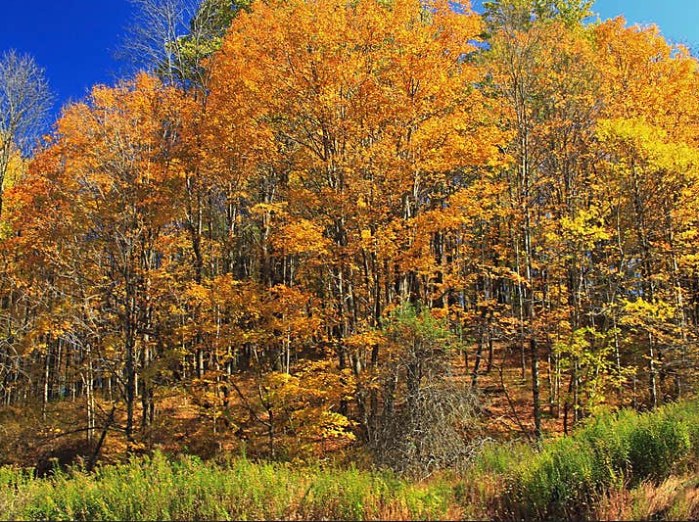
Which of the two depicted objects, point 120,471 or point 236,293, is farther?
point 236,293

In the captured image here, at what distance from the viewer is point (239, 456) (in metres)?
12.2

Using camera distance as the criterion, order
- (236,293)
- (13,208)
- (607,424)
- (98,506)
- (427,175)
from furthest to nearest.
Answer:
(13,208) → (427,175) → (236,293) → (607,424) → (98,506)

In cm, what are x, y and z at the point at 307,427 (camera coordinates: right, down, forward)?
(-100, 398, 1310)

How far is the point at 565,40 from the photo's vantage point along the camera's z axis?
62.9 feet

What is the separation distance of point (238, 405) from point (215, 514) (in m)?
8.97

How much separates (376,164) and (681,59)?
1265cm

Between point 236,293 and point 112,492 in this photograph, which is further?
point 236,293

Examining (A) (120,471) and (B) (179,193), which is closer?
(A) (120,471)

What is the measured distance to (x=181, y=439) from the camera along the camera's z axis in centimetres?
1519

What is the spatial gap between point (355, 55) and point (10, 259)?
15.3 metres

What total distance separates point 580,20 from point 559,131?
10.0 meters

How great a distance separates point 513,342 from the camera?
61.6 ft

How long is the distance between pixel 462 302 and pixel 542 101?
8.68 metres

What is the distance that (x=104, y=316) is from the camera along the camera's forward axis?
14.6m

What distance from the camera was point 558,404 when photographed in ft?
55.2

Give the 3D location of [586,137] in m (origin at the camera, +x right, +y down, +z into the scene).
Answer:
(7.19, -3.74, 17.10)

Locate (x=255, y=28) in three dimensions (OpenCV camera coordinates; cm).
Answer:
(-283, -693, 1647)

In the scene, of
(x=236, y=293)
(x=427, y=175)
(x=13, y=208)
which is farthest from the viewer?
(x=13, y=208)

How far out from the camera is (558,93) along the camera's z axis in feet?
57.8

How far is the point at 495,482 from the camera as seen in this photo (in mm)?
7649

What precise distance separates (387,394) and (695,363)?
9.17 m
